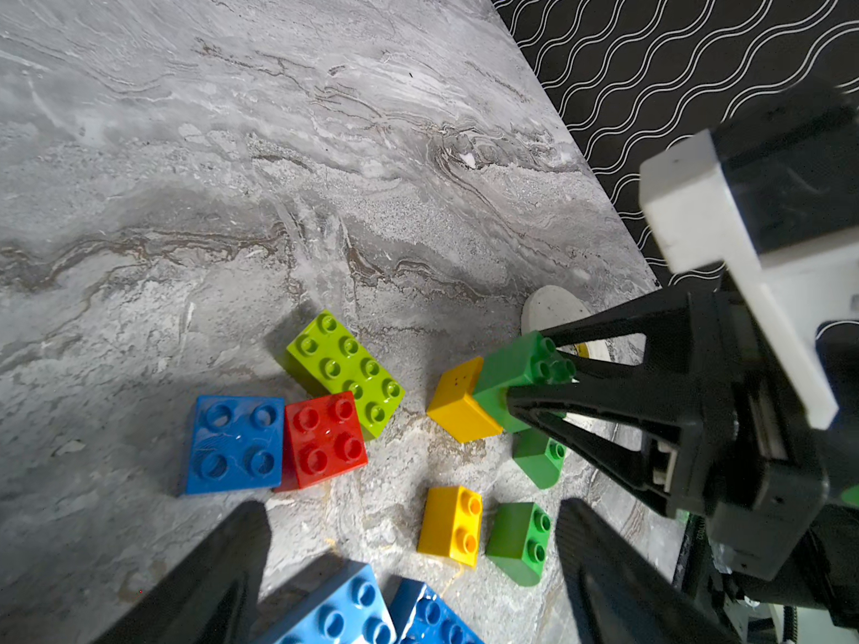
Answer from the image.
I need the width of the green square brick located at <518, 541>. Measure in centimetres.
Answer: 3.3
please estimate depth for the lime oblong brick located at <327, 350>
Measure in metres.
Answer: 0.194
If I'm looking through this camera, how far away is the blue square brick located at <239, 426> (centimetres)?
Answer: 13.9
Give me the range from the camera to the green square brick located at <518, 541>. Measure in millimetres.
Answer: 212
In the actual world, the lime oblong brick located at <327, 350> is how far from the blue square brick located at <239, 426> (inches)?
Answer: 2.5
